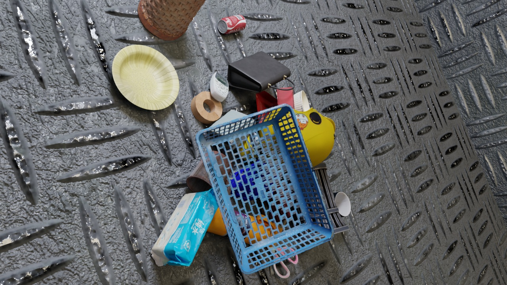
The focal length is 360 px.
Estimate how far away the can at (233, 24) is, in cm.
123.7
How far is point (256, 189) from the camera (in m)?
0.88
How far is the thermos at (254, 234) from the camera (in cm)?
99.4
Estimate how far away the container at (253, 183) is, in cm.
105.5
